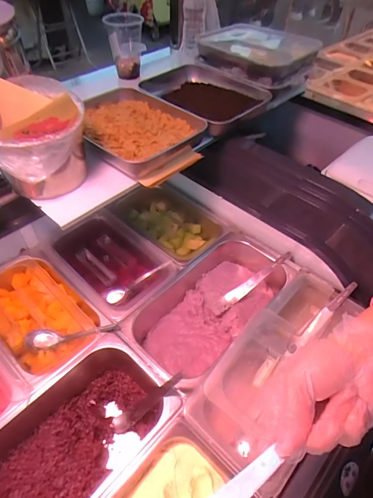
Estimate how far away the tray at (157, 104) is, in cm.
64.5
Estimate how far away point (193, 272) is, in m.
0.61
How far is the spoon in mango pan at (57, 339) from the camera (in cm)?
59.1
